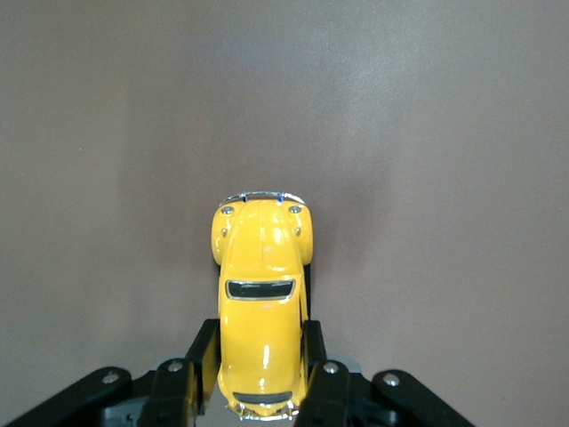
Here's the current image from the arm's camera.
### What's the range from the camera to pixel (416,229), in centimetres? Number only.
16.7

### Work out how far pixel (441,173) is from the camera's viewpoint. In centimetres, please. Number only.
16.4

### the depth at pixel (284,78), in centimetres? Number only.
16.1

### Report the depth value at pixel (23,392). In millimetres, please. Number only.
180

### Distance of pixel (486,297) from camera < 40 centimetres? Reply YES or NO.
YES

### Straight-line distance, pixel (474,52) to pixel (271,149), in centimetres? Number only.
10.4

